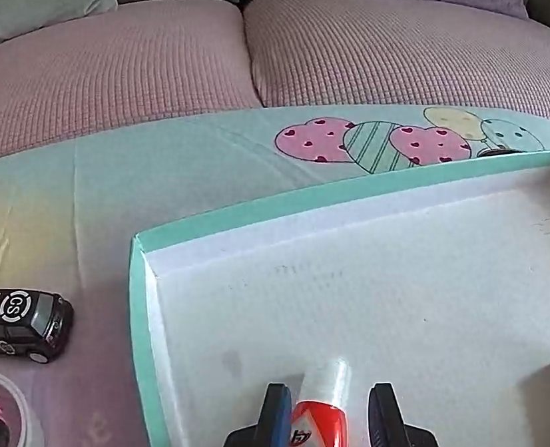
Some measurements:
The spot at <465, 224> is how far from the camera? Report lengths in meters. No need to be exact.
0.22
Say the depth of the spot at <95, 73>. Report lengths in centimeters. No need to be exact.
42
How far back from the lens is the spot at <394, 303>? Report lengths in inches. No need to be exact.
7
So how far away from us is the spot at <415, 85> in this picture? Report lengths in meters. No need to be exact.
0.40
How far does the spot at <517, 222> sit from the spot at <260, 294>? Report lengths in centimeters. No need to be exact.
16
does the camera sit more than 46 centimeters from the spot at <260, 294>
no
